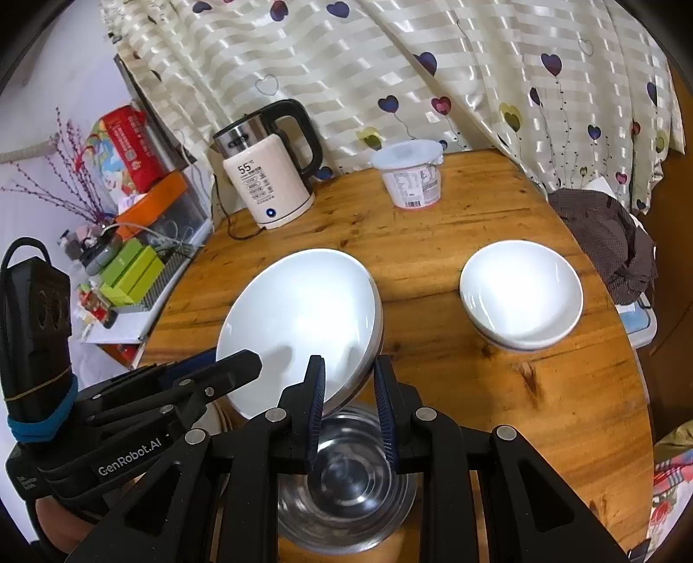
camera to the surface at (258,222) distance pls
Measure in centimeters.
It's roughly 54.7 centimeters from the lens.
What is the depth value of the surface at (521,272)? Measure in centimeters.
Estimated at 21.3 centimeters.
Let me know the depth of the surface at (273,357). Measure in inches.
About 7.1 inches from the camera.
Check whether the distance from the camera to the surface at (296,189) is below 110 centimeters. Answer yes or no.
yes
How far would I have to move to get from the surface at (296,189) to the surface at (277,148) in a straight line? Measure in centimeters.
Around 9.6 centimeters.
